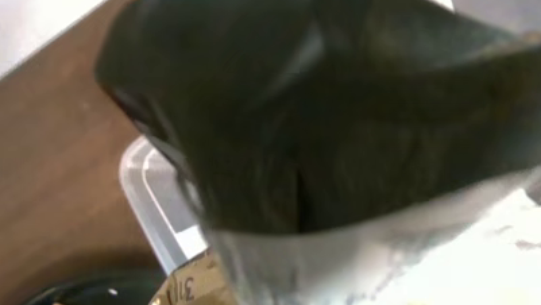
Q1. Estimate how far from the lens the point at 513,3 is.
A: 0.148 m B: 0.076 m C: 0.288 m D: 0.561 m
A1. C

Q2. Please determine how far apart the point at 62,180 and the point at 513,3 are.
A: 0.186 m B: 0.758 m C: 0.375 m
A2. C

Q3. Checking: how far is the point at 61,30 from my camera right now?
A: 0.789 m B: 0.180 m C: 0.376 m
A3. C

Q4. Tell me if the point at 62,180 is beyond 0.58 m from the camera.
A: No B: Yes
A4. A

